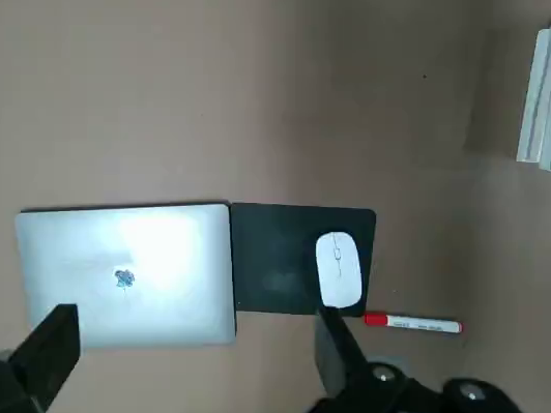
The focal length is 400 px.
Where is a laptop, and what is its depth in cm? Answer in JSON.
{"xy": [144, 271], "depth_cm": 57.5}
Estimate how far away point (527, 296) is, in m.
0.58
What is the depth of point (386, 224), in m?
0.57
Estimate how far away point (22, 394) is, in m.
0.08
